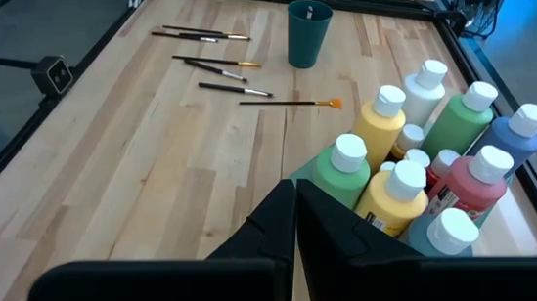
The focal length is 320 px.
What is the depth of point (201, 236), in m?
0.373
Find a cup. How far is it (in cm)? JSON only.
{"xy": [306, 29], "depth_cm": 56.6}
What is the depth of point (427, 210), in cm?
31.8
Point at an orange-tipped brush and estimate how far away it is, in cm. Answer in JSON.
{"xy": [335, 103], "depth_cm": 55.7}
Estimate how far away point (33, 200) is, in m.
0.384
